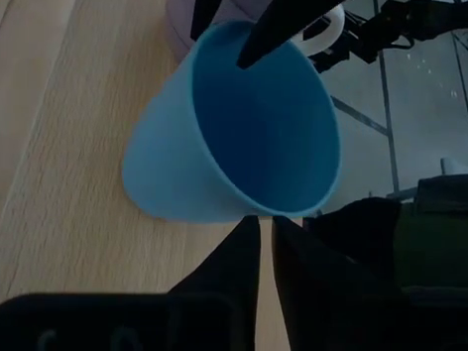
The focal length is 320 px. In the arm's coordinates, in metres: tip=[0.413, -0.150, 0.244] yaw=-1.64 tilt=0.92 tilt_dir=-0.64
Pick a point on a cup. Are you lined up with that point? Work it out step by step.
Cup: at (231, 158)
Spot straight below the gripper: (151, 263)
Offset right in the picture ≈ 0.026 m
Offset up in the picture ≈ 0.058 m
Picture right, in the arm's axes = (cos(yaw), sin(yaw)) = (cos(-1.64), sin(-1.64)) = (-0.069, -0.998)
Picture up, in the arm's axes = (-sin(yaw), cos(yaw)) = (0.998, -0.069)
Move = offset right × picture right + offset up × picture up = 0.026 × (-0.069, -0.998) + 0.058 × (0.998, -0.069) = (0.056, -0.030) m
Goal = tip + move = (0.413, -0.150) + (0.056, -0.030) = (0.469, -0.180) m
Length of the move = √(0.056² + (-0.030)²) = 0.064 m
Lined up (within 0.02 m)? 0.064 ≥ 0.02, so no
